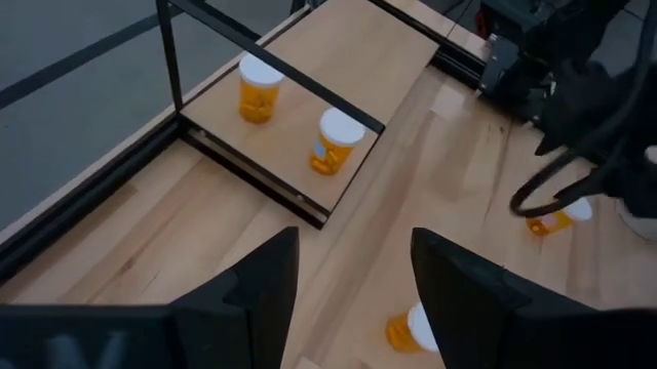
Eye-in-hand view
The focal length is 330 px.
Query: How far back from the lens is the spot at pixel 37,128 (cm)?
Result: Depth: 121.2 cm.
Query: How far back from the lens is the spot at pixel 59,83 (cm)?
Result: Depth: 132.8 cm.
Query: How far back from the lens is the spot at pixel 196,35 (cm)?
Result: Depth: 167.0 cm.
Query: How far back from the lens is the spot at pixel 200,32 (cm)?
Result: Depth: 168.7 cm.
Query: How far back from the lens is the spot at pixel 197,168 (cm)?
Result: Depth: 38.1 cm.
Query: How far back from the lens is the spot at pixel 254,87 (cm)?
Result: Depth: 33.1 cm.
